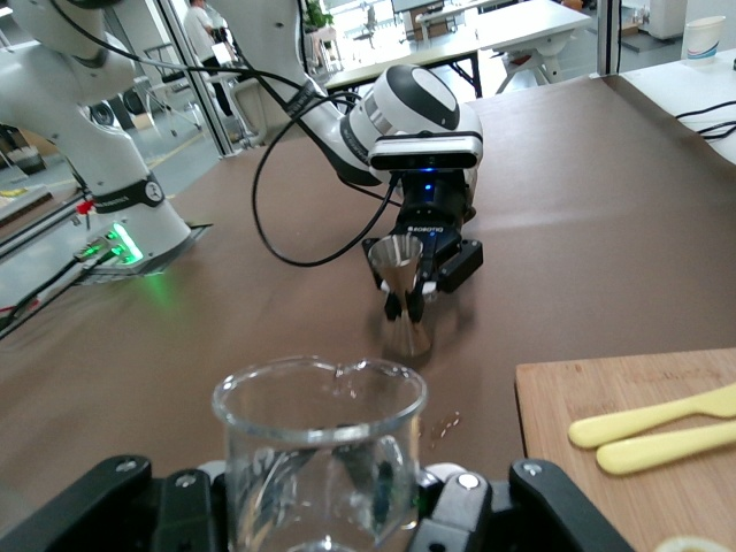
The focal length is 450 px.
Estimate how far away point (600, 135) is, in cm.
84.7
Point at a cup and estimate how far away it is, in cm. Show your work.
Pixel: (323, 434)
Opposite edges: (227, 454), (418, 454)
Size in the image = 418 - 227 = 191 px
Actual size: about 5.7 cm
Depth = focal length * actual size / size in the image = 450 * 5.7 / 191 = 13.4 cm
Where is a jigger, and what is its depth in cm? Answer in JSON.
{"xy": [395, 255], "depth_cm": 42.1}
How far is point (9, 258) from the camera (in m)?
1.398
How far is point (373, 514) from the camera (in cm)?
12.5
